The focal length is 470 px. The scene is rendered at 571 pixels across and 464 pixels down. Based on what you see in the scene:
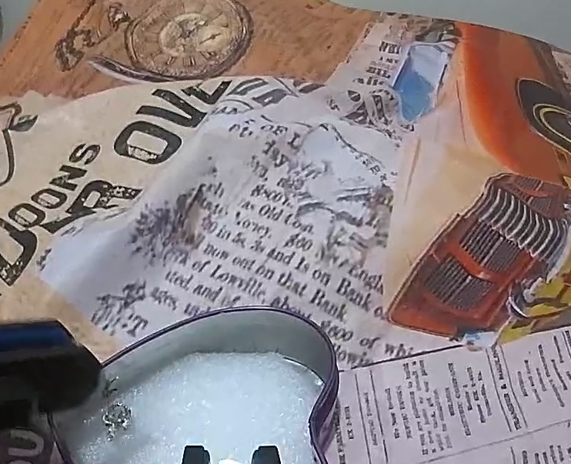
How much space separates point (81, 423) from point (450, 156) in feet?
0.84

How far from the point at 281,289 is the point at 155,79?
314mm

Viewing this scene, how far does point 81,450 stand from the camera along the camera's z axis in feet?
0.42

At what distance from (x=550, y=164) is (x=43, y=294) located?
0.43 meters

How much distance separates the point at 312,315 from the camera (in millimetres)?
208

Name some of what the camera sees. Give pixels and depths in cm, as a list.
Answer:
- foam (186,402): 15.6 cm
- heart-shaped tin (237,321): 17.3 cm
- blanket (505,452): 15.3 cm

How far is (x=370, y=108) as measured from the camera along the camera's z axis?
15.57 inches

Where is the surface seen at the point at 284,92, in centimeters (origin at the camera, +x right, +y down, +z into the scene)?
(0.1, -9.3, 30.6)

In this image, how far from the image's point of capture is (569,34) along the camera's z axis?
1.07 meters

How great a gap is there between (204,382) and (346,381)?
58 millimetres

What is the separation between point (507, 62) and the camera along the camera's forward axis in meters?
0.52

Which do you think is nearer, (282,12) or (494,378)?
(494,378)

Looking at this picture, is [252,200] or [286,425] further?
[252,200]

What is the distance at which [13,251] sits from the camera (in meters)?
0.20

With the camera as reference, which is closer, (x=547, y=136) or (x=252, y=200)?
(x=252, y=200)

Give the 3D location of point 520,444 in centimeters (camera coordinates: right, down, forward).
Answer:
(9.4, 7.5, 15.5)

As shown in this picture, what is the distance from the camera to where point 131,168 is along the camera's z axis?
0.26 metres

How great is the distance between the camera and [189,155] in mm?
242
